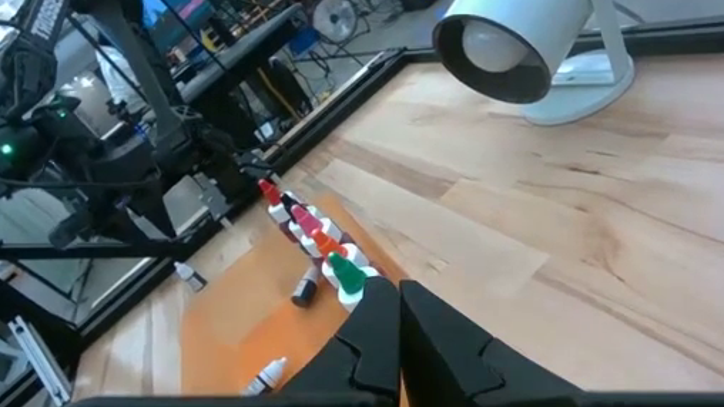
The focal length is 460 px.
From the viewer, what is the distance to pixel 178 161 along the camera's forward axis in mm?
655

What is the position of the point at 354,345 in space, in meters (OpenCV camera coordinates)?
(-0.001, 0.022, 0.072)

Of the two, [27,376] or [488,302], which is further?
[27,376]

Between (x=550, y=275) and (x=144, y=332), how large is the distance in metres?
0.547

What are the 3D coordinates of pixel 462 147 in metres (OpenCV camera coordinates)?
(0.108, -0.060, 0.504)

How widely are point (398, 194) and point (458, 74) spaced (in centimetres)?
14.1

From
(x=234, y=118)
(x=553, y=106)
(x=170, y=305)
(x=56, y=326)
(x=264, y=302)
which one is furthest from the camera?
(x=234, y=118)

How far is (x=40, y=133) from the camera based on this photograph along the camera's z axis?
1.680ft

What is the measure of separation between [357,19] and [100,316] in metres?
4.900

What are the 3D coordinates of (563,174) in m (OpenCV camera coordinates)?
(0.163, -0.024, 0.379)

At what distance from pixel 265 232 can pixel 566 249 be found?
0.420 meters

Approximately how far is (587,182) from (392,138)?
30.5 cm

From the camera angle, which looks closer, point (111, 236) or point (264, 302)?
point (264, 302)

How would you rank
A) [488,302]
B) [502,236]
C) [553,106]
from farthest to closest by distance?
1. [553,106]
2. [502,236]
3. [488,302]

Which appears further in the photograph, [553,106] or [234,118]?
[234,118]

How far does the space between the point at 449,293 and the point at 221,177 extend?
0.495 m

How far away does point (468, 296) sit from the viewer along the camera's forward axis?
1.124ft

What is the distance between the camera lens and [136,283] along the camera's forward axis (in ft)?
2.471

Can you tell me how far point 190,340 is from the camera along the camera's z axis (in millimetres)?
405

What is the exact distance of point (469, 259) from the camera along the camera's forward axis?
371mm

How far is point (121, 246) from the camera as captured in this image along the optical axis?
27.76 inches

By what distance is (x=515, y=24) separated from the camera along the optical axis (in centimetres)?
34.5

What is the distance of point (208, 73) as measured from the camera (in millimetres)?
1295
